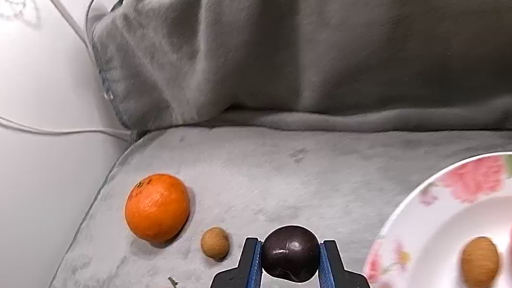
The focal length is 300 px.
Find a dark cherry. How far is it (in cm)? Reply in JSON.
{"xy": [291, 248], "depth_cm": 11.5}
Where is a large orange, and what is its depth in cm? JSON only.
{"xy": [157, 206], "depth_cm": 26.3}
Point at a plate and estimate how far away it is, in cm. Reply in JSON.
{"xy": [478, 196], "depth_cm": 16.1}
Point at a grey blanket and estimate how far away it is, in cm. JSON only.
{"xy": [438, 3], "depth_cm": 14.4}
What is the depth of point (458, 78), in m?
0.188
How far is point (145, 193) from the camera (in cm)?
26.8
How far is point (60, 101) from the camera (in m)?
0.355
